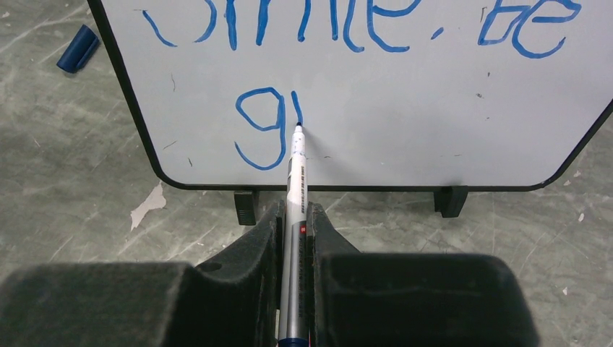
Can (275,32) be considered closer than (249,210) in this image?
Yes

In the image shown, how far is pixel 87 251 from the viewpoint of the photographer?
235 millimetres

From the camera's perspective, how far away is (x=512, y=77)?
17.9 cm

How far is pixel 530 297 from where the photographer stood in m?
0.256

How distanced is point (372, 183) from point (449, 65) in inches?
3.75

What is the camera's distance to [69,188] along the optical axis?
244 millimetres

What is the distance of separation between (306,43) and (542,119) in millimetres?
158

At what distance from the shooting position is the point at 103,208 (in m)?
0.243

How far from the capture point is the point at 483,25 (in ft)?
0.519

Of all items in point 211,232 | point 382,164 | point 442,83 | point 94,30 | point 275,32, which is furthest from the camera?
point 94,30

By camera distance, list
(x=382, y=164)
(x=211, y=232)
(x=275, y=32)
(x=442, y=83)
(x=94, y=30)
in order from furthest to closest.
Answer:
(x=94, y=30) > (x=211, y=232) > (x=382, y=164) > (x=442, y=83) > (x=275, y=32)

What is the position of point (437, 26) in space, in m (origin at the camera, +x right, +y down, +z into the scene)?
(0.064, -0.074, 0.158)

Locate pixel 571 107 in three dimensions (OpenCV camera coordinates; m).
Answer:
(0.161, -0.040, 0.193)

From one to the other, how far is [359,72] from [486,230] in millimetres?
184

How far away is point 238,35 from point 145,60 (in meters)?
0.053

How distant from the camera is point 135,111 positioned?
0.187 metres

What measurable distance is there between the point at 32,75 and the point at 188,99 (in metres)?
0.184

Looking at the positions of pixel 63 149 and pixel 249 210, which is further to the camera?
pixel 63 149

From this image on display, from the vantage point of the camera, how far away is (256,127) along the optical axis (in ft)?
0.648

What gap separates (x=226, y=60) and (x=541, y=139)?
0.683ft

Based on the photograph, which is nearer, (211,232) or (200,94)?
(200,94)

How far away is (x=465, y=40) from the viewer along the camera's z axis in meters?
0.163

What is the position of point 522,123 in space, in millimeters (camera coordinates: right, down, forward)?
(135, -31, 200)
